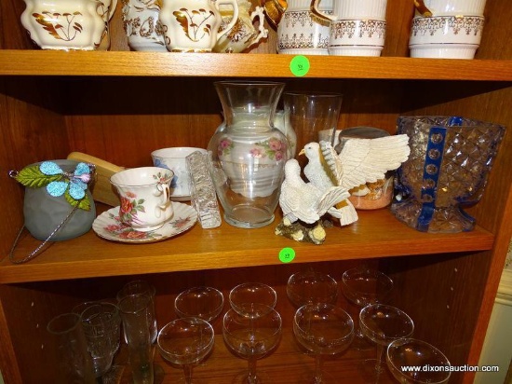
distance from camera to the clear glass cylinder vase at (248,152) = 620 millimetres
the stemmed wine glass at (364,294) z-depth = 834 millimetres
the pair of dove figurines depth from viewpoint = 582 millimetres
extra depth of the spot at pixel (326,100) over the metal chain at (42,244) = 110 millimetres
